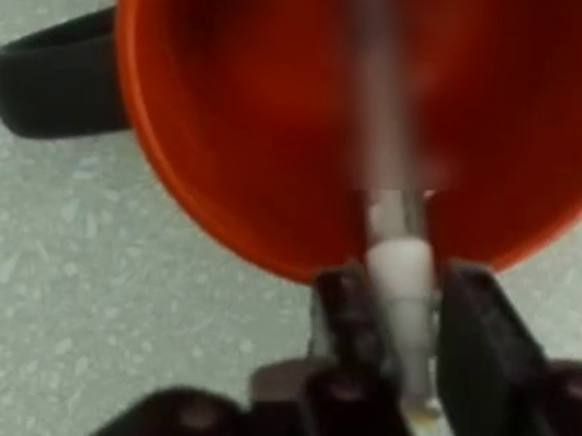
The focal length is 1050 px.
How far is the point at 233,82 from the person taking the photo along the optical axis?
0.795ft

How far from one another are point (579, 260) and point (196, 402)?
0.577 feet

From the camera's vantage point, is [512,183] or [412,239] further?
[512,183]

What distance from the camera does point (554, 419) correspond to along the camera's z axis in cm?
12.8

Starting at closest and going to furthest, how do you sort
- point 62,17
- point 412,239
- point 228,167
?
point 412,239
point 228,167
point 62,17

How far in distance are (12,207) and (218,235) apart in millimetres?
105

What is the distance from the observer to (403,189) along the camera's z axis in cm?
18.1

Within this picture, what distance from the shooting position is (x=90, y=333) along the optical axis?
27.4cm

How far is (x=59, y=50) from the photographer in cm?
18.2

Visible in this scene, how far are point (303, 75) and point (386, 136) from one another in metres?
0.06

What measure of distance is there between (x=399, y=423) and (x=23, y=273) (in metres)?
0.17

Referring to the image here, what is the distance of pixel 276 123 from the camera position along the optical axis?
9.61 inches

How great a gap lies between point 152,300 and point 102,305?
0.043 feet

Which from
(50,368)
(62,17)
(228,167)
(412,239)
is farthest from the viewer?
(50,368)

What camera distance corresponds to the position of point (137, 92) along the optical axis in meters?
0.17

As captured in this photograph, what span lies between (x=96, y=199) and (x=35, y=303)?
34mm

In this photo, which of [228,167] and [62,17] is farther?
[62,17]

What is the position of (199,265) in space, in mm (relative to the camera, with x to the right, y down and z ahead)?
(-24, 12, 269)

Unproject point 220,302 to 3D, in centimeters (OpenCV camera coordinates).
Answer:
(-1.9, 2.2, 27.3)

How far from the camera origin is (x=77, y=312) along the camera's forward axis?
10.70 inches

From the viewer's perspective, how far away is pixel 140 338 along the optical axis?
27.5 cm

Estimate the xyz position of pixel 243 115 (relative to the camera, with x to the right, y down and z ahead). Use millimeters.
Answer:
(-11, -23, 237)

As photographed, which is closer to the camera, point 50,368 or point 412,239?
point 412,239
